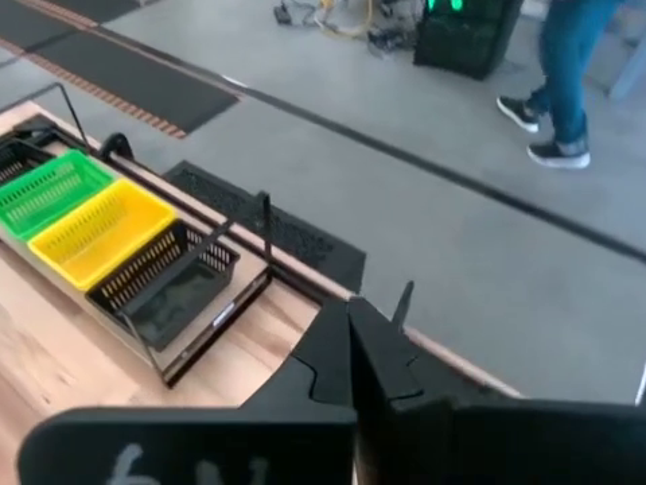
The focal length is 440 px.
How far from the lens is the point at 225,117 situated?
7.865 ft

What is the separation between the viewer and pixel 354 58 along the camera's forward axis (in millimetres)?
2899

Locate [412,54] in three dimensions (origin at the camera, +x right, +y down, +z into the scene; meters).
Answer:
(0.601, -1.272, 2.971)

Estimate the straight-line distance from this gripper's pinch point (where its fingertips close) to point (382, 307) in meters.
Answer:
1.56

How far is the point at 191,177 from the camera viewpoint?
1.19 m

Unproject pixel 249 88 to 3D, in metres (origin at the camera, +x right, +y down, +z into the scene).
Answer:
(-0.449, -0.937, 2.616)

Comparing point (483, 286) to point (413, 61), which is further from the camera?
point (413, 61)

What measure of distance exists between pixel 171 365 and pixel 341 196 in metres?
1.58

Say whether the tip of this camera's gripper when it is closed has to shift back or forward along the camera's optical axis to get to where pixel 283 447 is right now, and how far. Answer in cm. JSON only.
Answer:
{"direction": "back", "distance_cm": 7.5}

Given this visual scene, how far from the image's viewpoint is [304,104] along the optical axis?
2517 millimetres

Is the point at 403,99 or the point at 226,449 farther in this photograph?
the point at 403,99

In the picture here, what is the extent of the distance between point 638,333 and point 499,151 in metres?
1.07

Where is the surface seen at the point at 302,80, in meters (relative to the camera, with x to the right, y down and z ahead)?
(-0.134, -1.009, 2.697)

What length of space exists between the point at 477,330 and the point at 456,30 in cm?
194.8

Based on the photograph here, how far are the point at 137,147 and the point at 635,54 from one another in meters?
2.85

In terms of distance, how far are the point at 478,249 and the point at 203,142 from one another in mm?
1451

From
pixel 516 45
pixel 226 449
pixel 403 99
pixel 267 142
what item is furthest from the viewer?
pixel 516 45

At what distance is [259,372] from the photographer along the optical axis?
21.16 inches

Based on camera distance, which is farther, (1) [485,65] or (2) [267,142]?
(1) [485,65]

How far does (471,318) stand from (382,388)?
1.67 m

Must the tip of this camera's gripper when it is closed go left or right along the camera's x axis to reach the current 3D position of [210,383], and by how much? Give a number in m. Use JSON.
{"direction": "left", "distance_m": 0.143}

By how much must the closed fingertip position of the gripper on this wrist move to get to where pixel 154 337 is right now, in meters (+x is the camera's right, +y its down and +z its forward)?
(-0.205, 0.093, 0.392)

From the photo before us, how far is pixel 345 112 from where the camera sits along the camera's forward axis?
247.9 centimetres

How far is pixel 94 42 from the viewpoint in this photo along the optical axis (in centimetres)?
293.1

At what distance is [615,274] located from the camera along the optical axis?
5.905 ft

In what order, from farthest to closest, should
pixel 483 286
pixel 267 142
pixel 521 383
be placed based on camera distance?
1. pixel 267 142
2. pixel 483 286
3. pixel 521 383

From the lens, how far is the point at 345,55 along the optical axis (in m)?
2.92
